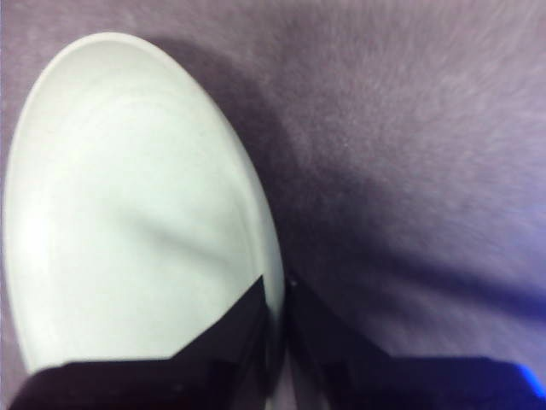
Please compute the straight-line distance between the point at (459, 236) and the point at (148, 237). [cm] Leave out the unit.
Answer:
13.2
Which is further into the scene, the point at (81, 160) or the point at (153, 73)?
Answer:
point at (81, 160)
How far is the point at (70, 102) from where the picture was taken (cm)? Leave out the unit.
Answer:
18.9
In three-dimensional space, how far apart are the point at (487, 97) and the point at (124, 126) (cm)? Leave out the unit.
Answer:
14.9
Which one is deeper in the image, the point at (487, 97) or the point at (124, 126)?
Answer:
point at (124, 126)
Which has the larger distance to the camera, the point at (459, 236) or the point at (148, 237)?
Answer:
point at (148, 237)
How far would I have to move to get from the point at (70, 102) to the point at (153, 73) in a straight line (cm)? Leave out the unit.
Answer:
5.6
